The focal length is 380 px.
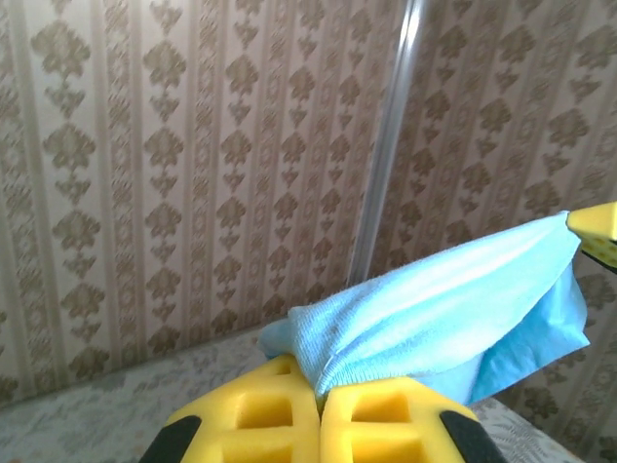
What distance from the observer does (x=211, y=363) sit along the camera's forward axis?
0.791 metres

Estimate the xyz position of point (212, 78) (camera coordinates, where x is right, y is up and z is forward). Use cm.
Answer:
(-16.8, 26.9, 66.6)

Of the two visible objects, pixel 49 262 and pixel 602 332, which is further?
pixel 602 332

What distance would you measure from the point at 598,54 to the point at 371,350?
0.808 metres

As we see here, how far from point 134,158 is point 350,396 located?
65.7cm

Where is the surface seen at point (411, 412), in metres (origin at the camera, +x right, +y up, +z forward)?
(0.017, -0.030, 0.063)

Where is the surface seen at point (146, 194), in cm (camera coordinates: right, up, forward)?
(-28.5, 6.5, 67.0)

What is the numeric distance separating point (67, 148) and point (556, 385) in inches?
38.67

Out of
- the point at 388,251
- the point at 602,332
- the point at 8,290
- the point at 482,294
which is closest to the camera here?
the point at 482,294

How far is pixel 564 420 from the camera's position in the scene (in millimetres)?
749

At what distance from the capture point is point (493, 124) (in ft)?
2.572

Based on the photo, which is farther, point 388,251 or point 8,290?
point 388,251

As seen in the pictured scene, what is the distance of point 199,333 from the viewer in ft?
2.821

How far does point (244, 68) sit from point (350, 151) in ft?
1.148

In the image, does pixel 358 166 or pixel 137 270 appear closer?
pixel 137 270

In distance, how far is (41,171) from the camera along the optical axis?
0.559 metres

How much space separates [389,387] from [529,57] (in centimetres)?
84.5

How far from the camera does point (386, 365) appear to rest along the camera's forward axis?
0.254ft

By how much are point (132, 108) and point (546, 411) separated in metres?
0.976

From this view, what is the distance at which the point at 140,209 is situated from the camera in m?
0.673

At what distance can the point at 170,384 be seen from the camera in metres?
0.723

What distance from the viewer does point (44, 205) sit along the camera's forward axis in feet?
1.893

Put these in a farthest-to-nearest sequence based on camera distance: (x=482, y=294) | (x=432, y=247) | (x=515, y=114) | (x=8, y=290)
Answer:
(x=432, y=247)
(x=515, y=114)
(x=8, y=290)
(x=482, y=294)
